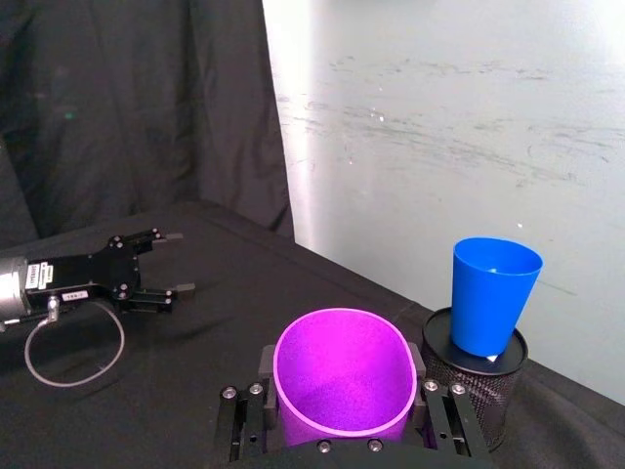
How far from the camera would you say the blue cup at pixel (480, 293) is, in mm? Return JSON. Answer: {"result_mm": 278}
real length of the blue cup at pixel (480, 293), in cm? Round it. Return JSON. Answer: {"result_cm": 9}
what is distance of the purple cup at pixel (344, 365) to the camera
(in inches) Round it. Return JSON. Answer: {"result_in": 7}
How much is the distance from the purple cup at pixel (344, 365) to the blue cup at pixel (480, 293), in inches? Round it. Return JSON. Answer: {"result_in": 6}
